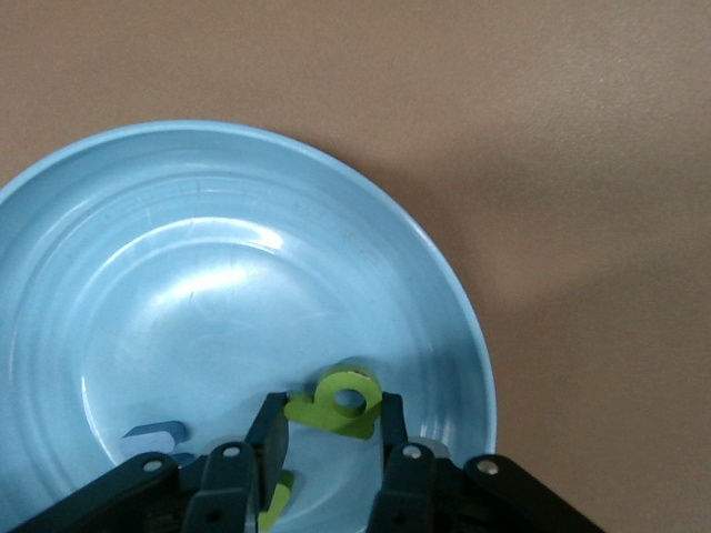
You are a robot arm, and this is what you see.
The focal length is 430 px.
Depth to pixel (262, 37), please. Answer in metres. 0.154 metres.
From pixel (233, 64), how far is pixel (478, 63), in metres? 0.088 metres.
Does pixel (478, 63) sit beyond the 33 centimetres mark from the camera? No.
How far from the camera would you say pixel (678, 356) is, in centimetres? 15.9 centimetres.
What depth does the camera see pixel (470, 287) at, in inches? 6.3 inches.
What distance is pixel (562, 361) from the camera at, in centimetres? 16.2 centimetres.
